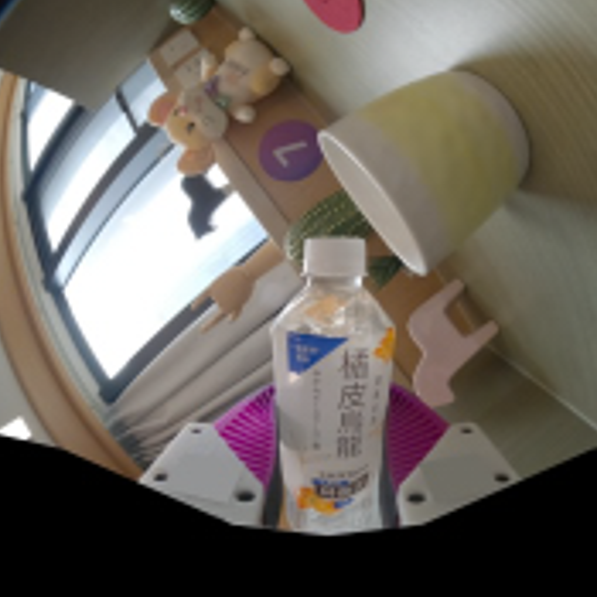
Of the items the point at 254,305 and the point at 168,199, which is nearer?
the point at 254,305

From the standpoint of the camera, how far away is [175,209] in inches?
47.47

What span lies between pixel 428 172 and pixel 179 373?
3.582 ft

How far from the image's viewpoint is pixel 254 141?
49.0cm

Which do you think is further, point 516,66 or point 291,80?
point 291,80

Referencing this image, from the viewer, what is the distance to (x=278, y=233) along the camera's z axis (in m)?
0.514

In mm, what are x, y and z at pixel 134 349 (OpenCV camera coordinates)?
(-834, 278, 1336)

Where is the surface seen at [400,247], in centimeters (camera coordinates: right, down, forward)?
(6.5, -3.2, 18.0)

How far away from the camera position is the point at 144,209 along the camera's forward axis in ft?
4.089

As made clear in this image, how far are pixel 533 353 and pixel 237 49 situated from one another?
0.628 metres

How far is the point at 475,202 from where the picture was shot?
11.3 cm

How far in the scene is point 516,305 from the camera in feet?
0.812

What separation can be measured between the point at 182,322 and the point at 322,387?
115.5cm

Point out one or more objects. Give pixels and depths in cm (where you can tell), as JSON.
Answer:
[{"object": "pale yellow cup", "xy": [421, 151], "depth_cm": 10.2}, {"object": "light bench", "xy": [561, 90]}, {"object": "purple coaster", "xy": [288, 144], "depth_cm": 48.3}, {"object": "small plastic bottle", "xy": [332, 373], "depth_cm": 10.3}, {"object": "window", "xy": [100, 226]}]

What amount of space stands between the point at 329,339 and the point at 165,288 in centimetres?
130.0

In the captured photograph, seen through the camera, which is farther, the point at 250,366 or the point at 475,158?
the point at 250,366

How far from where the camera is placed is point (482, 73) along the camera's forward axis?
0.303 feet

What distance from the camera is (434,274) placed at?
494mm
